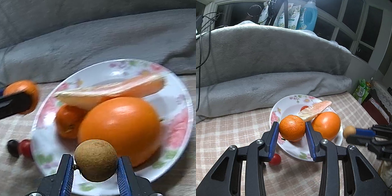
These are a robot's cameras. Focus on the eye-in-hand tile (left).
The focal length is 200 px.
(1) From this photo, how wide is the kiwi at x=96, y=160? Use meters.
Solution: About 0.025 m.
